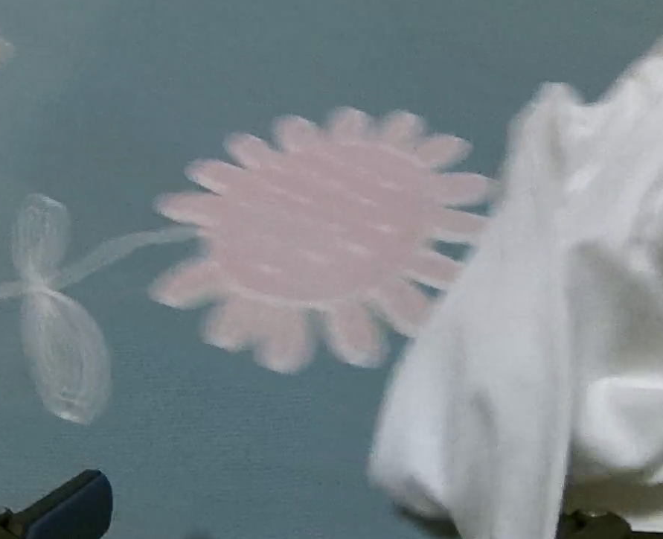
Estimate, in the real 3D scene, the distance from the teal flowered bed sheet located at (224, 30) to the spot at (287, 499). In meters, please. 0.292 meters
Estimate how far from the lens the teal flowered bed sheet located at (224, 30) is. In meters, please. 0.338 meters
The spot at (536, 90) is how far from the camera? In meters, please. 0.255 meters
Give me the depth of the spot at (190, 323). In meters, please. 0.224 meters
